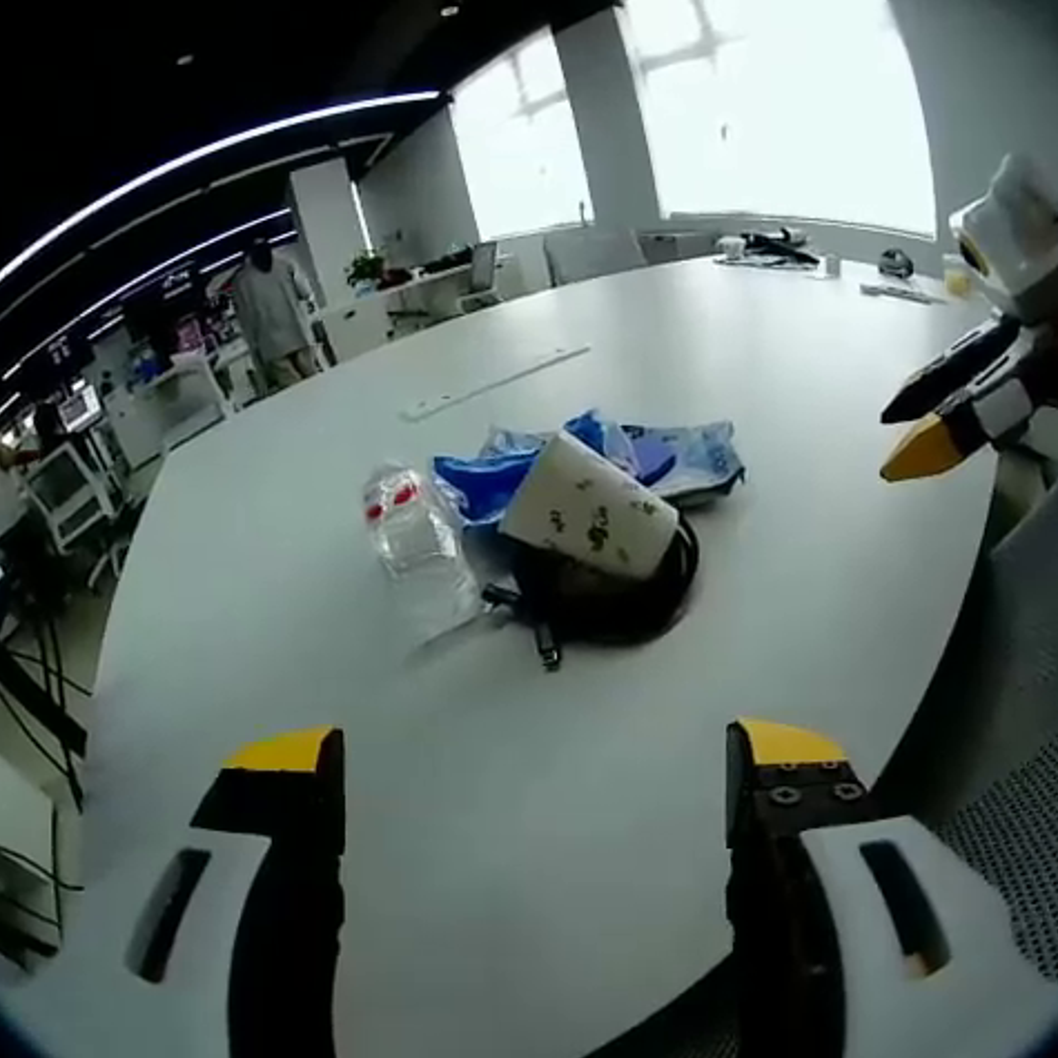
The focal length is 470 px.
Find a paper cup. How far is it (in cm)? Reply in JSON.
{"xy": [578, 506], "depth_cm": 23.1}
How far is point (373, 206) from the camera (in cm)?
549.5
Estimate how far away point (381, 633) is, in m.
0.279
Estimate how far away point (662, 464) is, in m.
0.349
